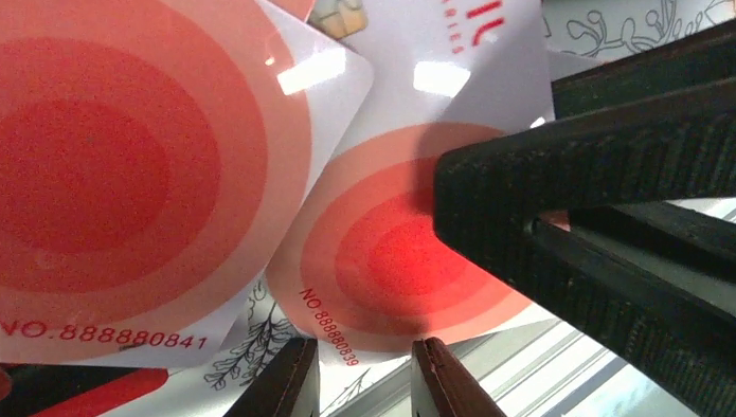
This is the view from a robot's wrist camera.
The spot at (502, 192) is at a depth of 2.5 inches.
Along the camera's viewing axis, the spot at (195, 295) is 2.6 inches out.
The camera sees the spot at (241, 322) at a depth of 3.2 inches.
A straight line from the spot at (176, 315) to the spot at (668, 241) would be 3.1 inches long.
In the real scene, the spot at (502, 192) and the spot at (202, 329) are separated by 1.9 inches, point to point.
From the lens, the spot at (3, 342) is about 2.2 inches away.
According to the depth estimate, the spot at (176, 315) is 2.6 inches from the camera.
